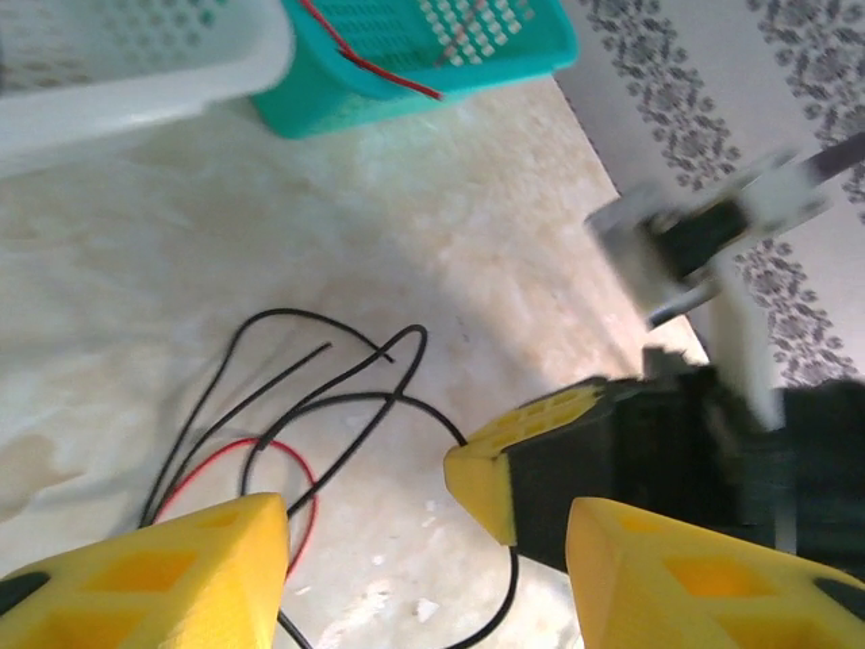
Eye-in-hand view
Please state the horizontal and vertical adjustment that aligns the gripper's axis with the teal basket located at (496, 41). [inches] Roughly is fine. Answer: Right by 2 inches and up by 4 inches.
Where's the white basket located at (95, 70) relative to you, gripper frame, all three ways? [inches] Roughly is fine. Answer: Left by 7 inches, up by 3 inches and forward by 9 inches.
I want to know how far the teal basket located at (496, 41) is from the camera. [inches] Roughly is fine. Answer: About 17 inches.
